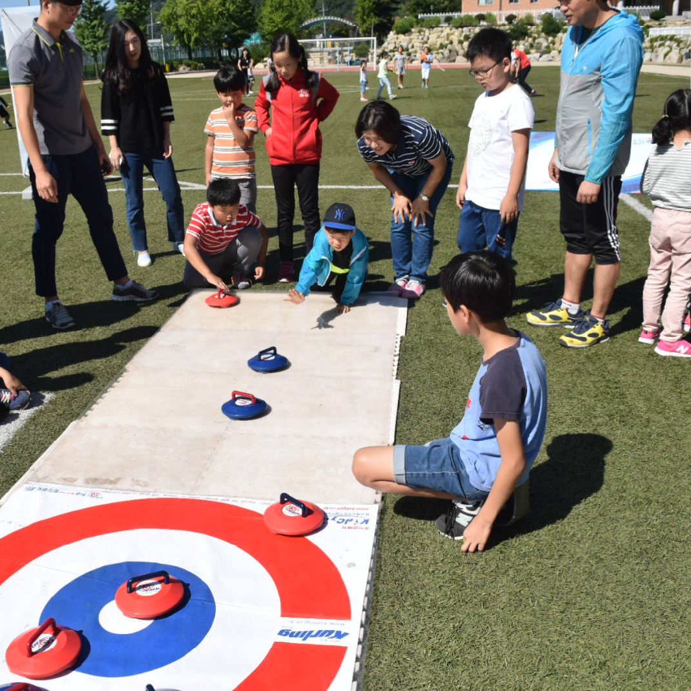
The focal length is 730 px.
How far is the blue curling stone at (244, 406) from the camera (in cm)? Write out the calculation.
Endpoints: (224, 403), (267, 411)
Physical size ≈ 24.5 cm
Apparent size = √((267 − 224)² + (411 − 403)²) = 44 px
Distance from the camera = focal length × physical size ÷ apparent size = 730 × 24.5 ÷ 44 = 406.5 cm
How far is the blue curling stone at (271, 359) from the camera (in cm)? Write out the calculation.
Endpoints: (247, 363), (290, 363)
Physical size ≈ 27.4 cm
Apparent size = 290 − 247 = 43 px
Distance from the camera = focal length × physical size ÷ apparent size = 730 × 27.4 ÷ 43 = 465.2 cm
